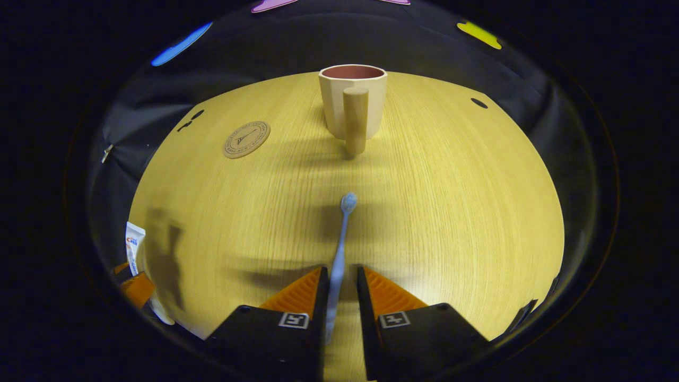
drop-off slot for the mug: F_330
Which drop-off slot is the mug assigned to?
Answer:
F_330
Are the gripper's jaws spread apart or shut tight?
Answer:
They are slightly open, with a narrow gap between them.
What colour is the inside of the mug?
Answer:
Reddish brown
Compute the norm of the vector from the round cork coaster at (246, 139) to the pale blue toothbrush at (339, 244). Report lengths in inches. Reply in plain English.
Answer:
Measured in 3D, the distance from the round cork coaster at (246, 139) to the pale blue toothbrush at (339, 244) is 9.3 in.
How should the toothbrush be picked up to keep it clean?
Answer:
By the handle, not the bristles
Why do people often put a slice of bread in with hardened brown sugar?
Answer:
The sugar takes up moisture from the bread and softens again.
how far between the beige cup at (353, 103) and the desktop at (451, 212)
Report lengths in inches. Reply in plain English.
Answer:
Going straight from the beige cup at (353, 103) to the desktop at (451, 212) covers 6.5 in.
